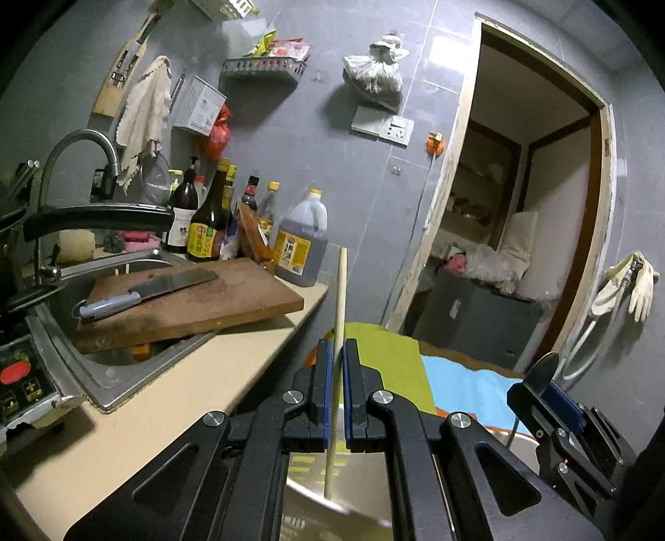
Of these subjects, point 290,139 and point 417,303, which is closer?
point 290,139

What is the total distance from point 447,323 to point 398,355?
878 mm

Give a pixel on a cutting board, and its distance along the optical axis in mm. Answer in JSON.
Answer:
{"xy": [233, 300], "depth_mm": 377}

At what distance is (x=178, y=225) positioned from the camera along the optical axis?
1.814 feet

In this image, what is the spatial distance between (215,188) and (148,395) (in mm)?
507

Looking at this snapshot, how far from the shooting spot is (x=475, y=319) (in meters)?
1.037

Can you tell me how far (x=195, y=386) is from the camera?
23.0 centimetres

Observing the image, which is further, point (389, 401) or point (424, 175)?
point (424, 175)

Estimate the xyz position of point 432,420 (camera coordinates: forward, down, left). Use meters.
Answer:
(0.068, 0.045, -0.031)

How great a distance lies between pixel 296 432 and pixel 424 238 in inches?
27.43

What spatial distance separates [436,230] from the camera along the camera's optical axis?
690 mm

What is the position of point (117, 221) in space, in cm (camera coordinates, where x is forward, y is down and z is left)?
(16.8, -5.5, 20.0)

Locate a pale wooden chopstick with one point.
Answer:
(341, 291)

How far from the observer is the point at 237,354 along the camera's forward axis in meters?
0.313

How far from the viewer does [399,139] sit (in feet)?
2.041

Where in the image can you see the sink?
(67, 358)

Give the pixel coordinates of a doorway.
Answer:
(520, 208)

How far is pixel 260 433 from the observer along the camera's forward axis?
6.0 centimetres

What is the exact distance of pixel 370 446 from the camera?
64 mm

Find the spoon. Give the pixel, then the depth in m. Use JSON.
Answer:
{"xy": [545, 364], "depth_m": 0.116}

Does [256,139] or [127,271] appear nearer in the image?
[127,271]

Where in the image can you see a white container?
(366, 475)

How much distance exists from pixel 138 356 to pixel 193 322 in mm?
93
